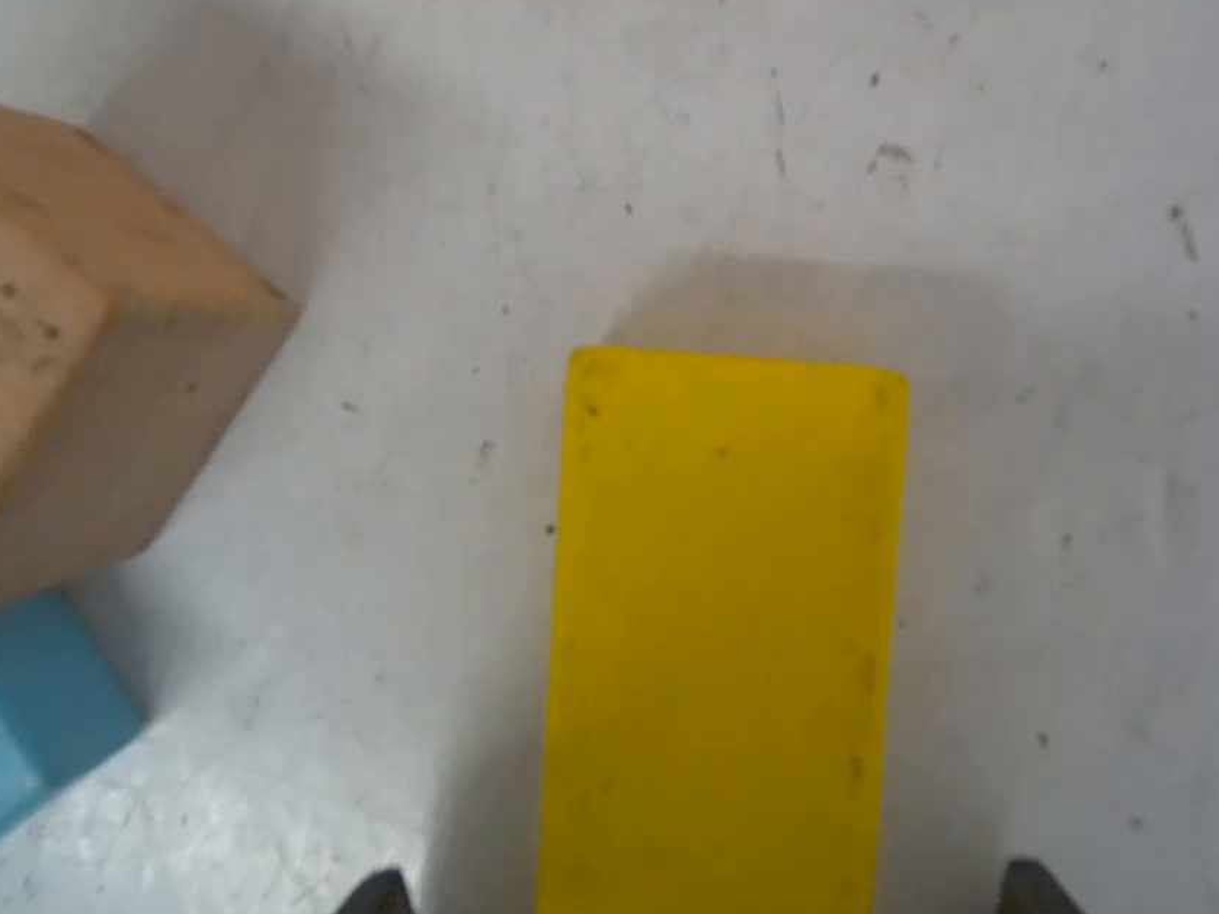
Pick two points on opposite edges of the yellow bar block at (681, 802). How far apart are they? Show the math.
Physical size ≈ 2.9 cm
Edges: (543, 794), (877, 814)
Size in pixels = √((877 - 543)² + (814 - 794)²) = 335 px
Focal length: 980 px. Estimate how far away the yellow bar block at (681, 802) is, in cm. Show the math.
Distance from the camera = focal length · physical size / size in pixels = 980 · 2.9 / 335 = 8.5 cm
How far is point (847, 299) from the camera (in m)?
0.10
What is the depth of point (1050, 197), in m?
0.10
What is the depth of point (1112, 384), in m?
0.10
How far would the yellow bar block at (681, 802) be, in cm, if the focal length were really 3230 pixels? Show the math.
Distance from the camera = focal length · physical size / size in pixels = 3230 · 2.9 / 335 = 28.0 cm
